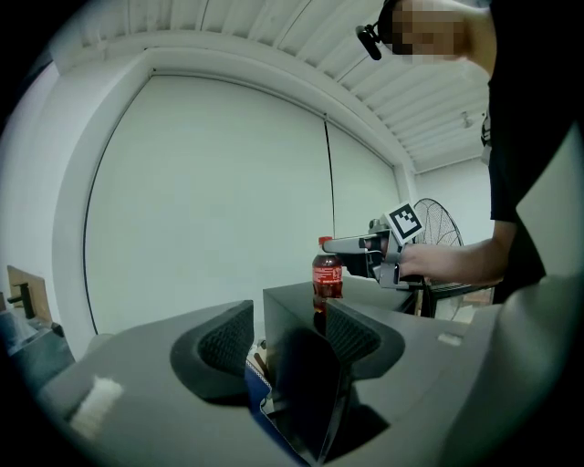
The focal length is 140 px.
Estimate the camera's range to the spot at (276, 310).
about 33.7 cm
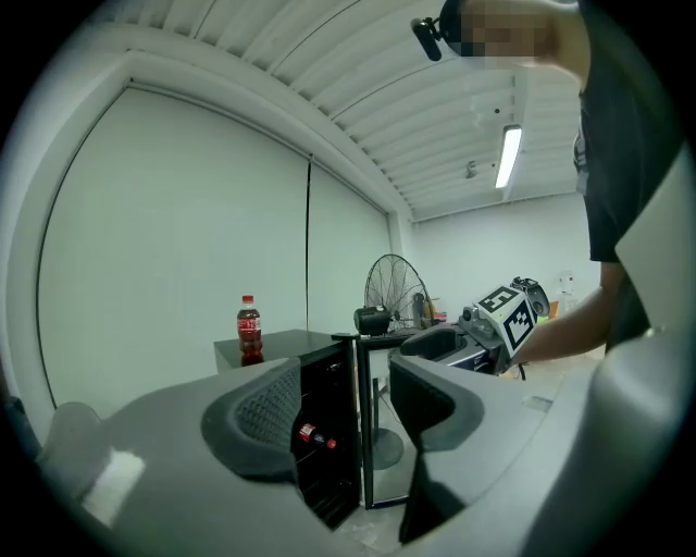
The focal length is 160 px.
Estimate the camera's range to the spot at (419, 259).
about 332.0 cm
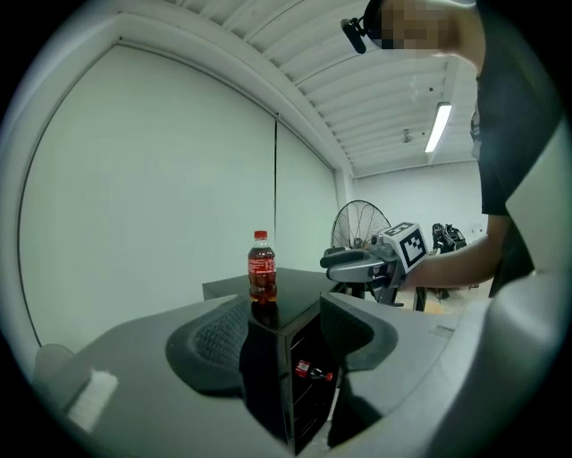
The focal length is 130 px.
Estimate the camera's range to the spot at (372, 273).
about 20.0 cm
